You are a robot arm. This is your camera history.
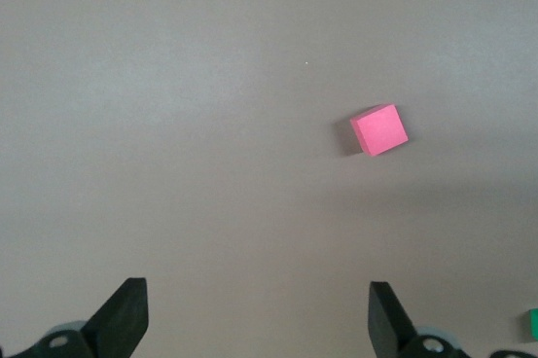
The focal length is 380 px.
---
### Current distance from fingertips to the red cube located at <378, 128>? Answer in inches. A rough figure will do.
17 in

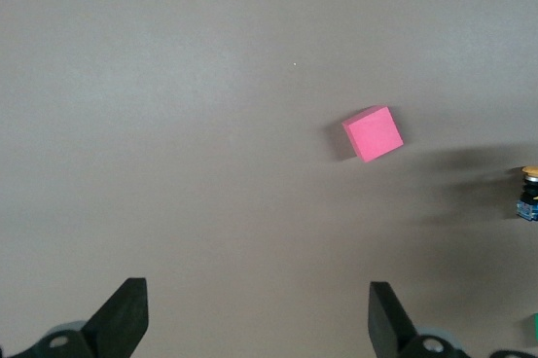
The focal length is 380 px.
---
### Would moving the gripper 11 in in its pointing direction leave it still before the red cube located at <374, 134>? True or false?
true

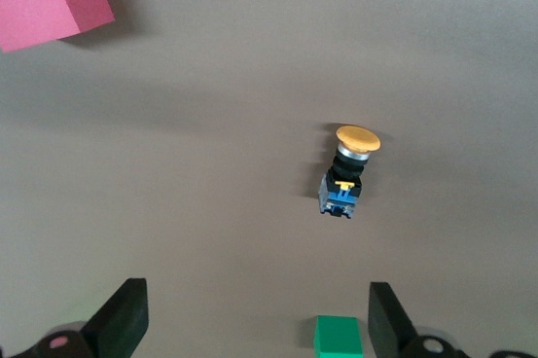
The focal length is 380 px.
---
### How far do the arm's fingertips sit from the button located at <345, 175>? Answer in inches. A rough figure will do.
7 in

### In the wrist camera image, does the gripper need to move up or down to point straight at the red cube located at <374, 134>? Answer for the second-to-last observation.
up

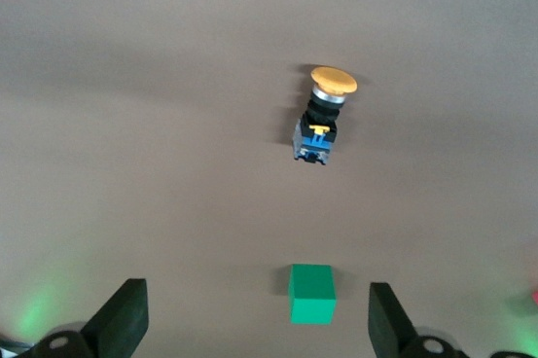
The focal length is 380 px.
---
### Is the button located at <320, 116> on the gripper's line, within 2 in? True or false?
false

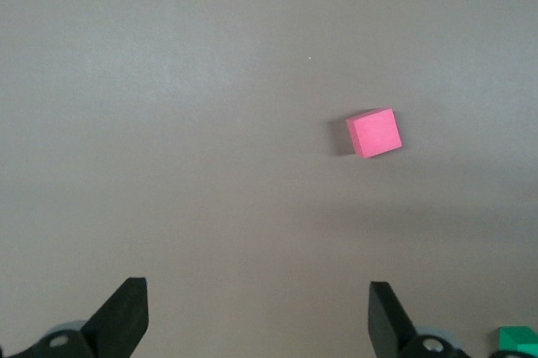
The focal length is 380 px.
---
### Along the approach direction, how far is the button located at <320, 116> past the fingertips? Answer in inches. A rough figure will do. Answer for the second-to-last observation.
6 in

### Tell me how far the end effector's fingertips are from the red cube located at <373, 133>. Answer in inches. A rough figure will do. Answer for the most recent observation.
17 in

